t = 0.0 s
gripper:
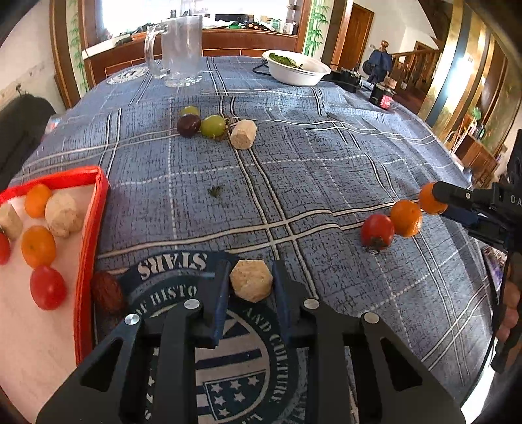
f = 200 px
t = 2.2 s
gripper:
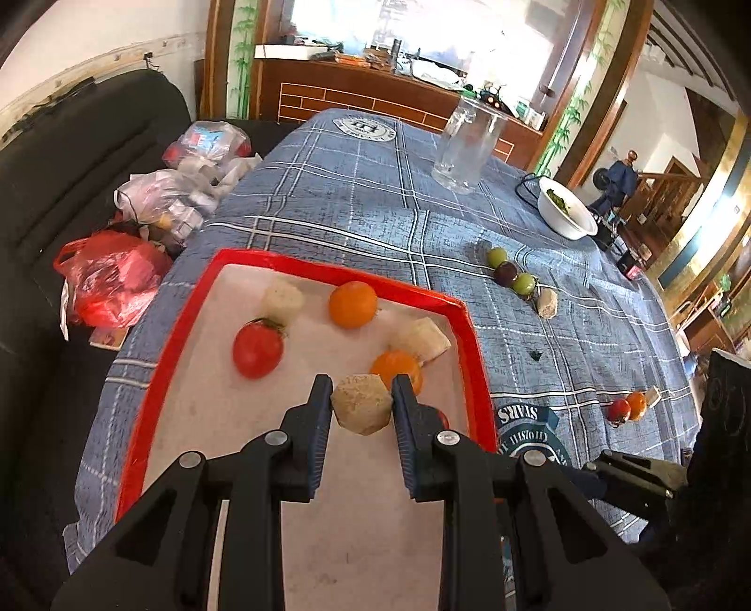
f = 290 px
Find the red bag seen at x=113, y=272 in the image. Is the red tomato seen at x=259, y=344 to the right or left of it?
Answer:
right
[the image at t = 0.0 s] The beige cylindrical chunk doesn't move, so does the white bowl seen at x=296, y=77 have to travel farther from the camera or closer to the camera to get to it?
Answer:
closer
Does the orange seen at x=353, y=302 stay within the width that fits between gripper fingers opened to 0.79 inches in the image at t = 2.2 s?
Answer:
no
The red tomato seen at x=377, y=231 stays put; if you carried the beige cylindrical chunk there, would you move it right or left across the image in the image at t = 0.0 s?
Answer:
right
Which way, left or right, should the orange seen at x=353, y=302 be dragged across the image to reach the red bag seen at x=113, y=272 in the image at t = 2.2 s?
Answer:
left
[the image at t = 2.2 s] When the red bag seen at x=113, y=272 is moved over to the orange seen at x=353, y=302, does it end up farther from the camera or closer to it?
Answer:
closer
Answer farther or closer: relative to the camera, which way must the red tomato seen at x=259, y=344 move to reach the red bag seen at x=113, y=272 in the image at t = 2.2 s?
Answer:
farther
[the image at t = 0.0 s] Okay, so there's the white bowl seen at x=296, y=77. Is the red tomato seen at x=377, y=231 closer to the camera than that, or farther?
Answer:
closer
